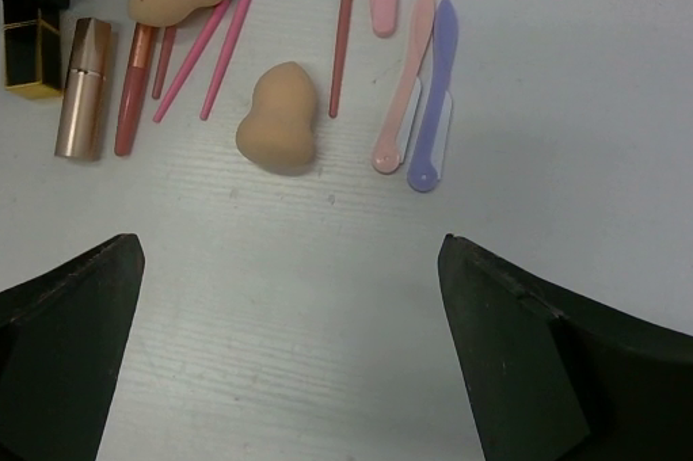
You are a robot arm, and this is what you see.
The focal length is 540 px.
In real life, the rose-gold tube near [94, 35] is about 7.8 centimeters long.
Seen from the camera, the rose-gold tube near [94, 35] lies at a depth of 29.5 centimeters.
